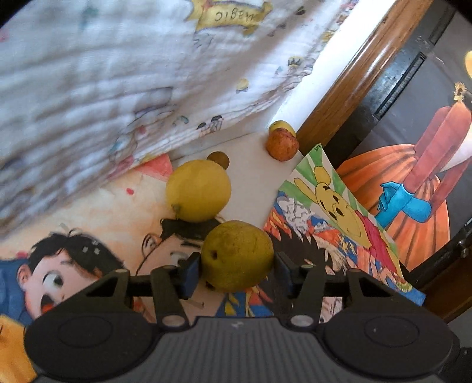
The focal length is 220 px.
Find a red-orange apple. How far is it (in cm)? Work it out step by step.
Pixel: (281, 144)
Opposite edges: (269, 133), (293, 157)
Size in pixels = sqrt((293 - 269)**2 + (157 - 133)**2) = 34 px
Real size ~ 6.3 cm
Depth = focal length * real size / size in pixels = 220 * 6.3 / 34 = 40.8 cm
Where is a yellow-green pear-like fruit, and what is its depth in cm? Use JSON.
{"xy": [237, 254], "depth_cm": 12.4}
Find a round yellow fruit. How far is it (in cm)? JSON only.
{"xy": [197, 190], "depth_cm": 16.6}
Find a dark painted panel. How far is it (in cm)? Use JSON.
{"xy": [413, 176], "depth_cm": 57.3}
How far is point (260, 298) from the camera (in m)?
0.176
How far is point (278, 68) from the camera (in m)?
0.208
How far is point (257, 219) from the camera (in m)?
0.249
